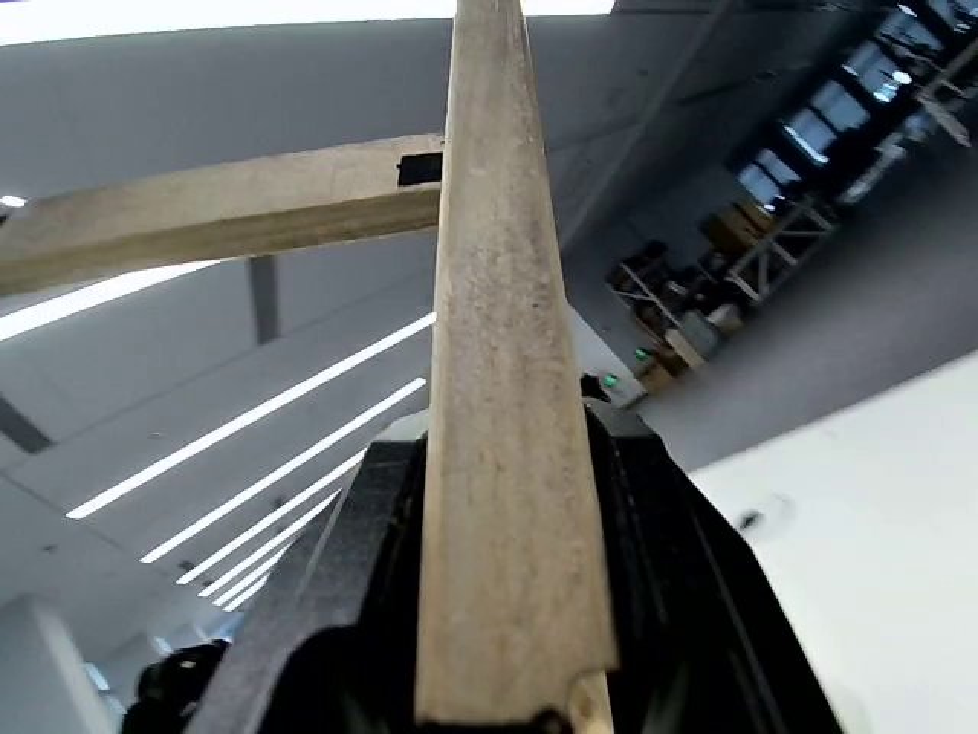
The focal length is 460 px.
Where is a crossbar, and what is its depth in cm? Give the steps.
Pixel: (231, 213)
Endpoints: (213, 165), (228, 257)
Size in the image = √((228 - 213)² + (257 - 165)²) = 93 px
Real size ≈ 3.2 cm
Distance = focal length × real size / size in the image = 460 × 3.2 / 93 = 15.8 cm
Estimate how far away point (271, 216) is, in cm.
14.4
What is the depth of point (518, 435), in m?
0.06
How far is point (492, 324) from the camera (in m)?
0.07
